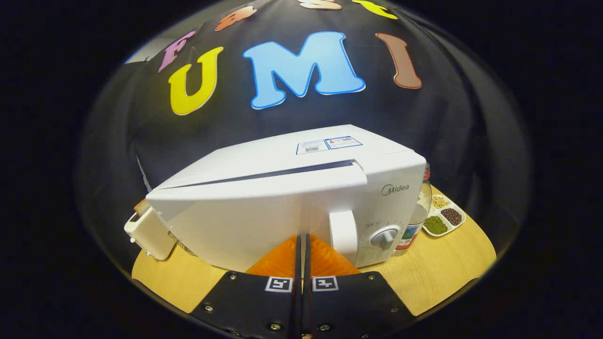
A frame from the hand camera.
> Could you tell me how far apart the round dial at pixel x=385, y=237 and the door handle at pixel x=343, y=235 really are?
About 3.2 inches apart.
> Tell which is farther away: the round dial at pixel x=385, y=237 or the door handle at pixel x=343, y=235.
The round dial, by depth.
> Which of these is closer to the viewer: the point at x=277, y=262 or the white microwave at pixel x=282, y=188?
That would be the point at x=277, y=262.
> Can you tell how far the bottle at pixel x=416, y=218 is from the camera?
7.0 inches from the camera.
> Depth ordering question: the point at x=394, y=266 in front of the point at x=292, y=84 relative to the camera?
yes
